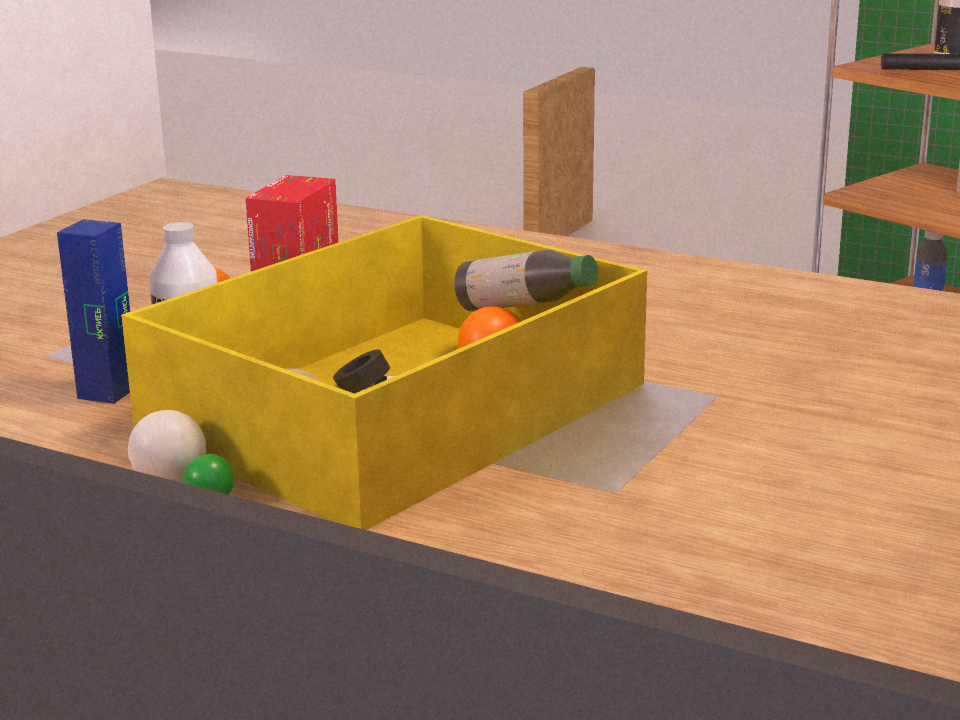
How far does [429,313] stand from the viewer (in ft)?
5.533

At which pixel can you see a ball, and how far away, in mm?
(165,444), 1286 mm

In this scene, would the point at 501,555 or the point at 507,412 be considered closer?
the point at 501,555

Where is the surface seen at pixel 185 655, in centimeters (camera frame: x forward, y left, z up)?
(86.8, 16.8, -16.9)

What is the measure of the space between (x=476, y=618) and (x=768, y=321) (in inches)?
39.17

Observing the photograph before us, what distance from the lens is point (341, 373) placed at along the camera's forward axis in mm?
1491

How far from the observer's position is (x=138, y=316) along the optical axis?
1.387 m

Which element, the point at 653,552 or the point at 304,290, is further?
the point at 304,290

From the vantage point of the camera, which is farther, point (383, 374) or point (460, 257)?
point (460, 257)

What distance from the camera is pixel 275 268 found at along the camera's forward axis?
150.3cm

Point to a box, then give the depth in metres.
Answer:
[96, 307], 1.456 metres

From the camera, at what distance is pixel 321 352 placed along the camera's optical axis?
1.582 metres

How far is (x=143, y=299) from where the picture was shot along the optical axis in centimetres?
177.4

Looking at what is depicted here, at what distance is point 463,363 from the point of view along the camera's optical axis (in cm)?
129.1

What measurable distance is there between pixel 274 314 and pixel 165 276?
0.372ft

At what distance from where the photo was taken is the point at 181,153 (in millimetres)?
5380

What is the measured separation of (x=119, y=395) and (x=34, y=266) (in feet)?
1.529

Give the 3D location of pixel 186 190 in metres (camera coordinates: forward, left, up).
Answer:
(2.206, 0.427, 0.246)

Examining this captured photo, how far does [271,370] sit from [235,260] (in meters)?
0.674
